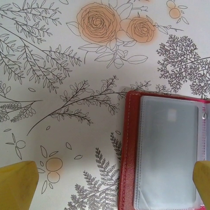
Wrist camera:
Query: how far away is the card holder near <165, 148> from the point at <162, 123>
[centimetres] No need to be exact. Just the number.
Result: 2
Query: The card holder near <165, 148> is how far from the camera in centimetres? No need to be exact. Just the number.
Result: 15
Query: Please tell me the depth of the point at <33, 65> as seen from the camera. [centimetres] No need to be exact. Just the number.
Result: 15
